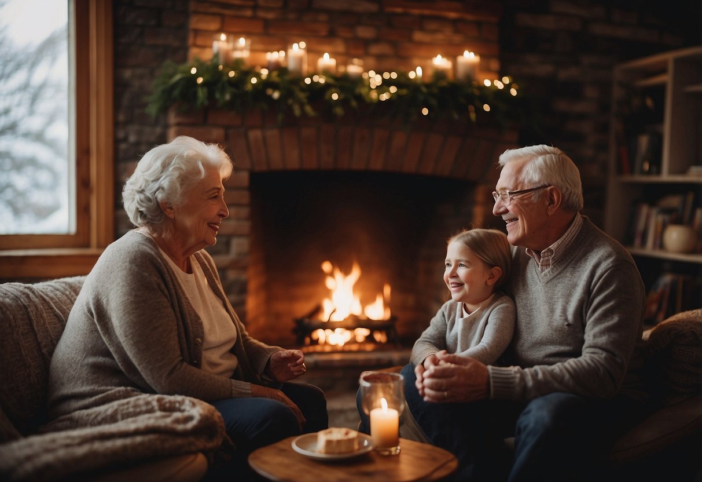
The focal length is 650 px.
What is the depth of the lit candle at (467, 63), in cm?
312.7
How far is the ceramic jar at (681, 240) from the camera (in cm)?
322.3
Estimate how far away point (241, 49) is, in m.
3.035
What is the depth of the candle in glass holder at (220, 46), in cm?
294.1
